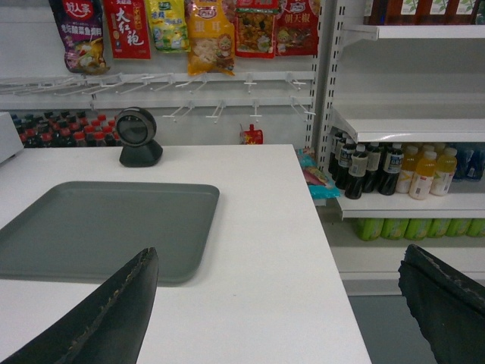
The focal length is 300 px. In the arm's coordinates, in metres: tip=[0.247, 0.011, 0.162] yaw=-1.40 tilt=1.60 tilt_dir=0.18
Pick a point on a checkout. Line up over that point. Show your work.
Checkout: pixel (266, 250)
Spot straight below the gripper: below the image
Error right in the image ≈ 0.015 m
Error up in the image ≈ 0.288 m
Image right, in the arm's axes = (cos(yaw), sin(yaw)) = (cos(-1.40), sin(-1.40)) = (0.170, -0.985)
Image up, in the arm's axes = (-sin(yaw), cos(yaw)) = (0.985, 0.170)
Move = error right × image right + error up × image up = 0.015 × (0.170, -0.985) + 0.288 × (0.985, 0.170) = (0.286, 0.034) m
New position = tip + move = (0.247, 0.011) + (0.286, 0.034) = (0.533, 0.045) m
Length of the move = √(0.286² + 0.034²) = 0.288 m
Lined up before moving (within 0.02 m)? 0.288 ≥ 0.02, so no
